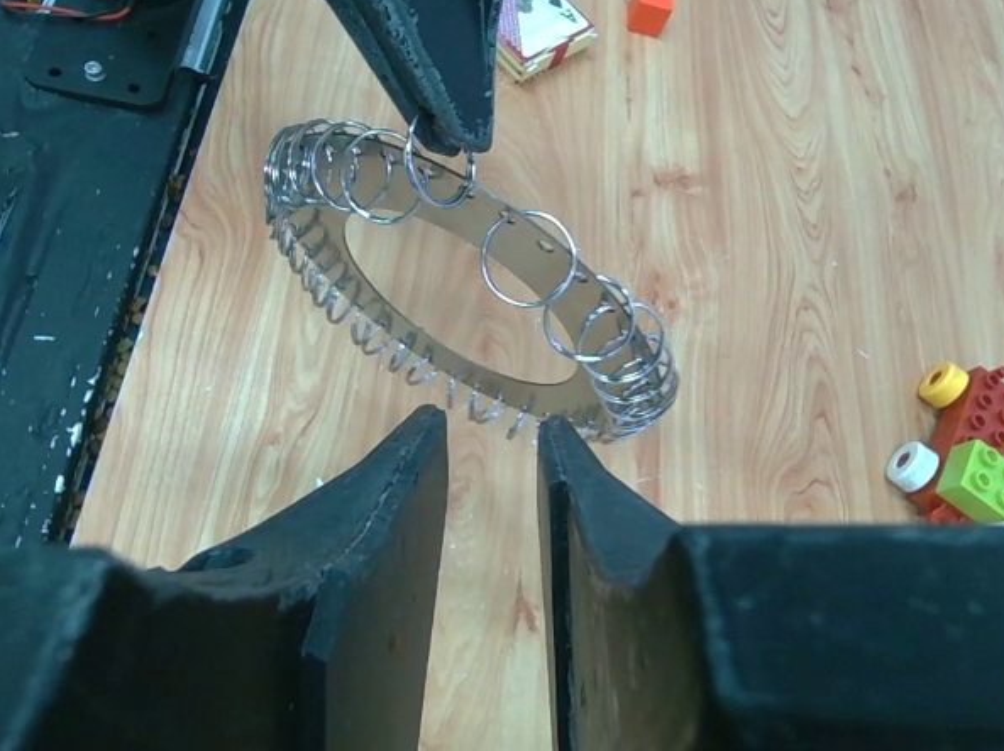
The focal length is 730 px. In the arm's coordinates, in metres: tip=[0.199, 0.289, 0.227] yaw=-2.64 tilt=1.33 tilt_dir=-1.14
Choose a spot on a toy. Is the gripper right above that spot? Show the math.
Toy: at (962, 489)
Going straight down, the gripper lands at: (384, 570)
Gap right in the picture ≈ 0.290 m
Gap up in the picture ≈ 0.044 m
Picture right, in the arm's axes = (cos(yaw), sin(yaw)) = (cos(-2.64), sin(-2.64)) = (-0.877, -0.481)
Picture up, in the arm's axes = (-sin(yaw), cos(yaw)) = (0.481, -0.877)
Move = gap right × picture right + gap up × picture up = 0.290 × (-0.877, -0.481) + 0.044 × (0.481, -0.877) = (-0.233, -0.178) m
Target = tip + move = (0.199, 0.289) + (-0.233, -0.178) = (-0.034, 0.111) m
Distance to move = √((-0.233)² + (-0.178)²) = 0.293 m
Lined up (within 0.02 m)? 0.293 ≥ 0.02, so no
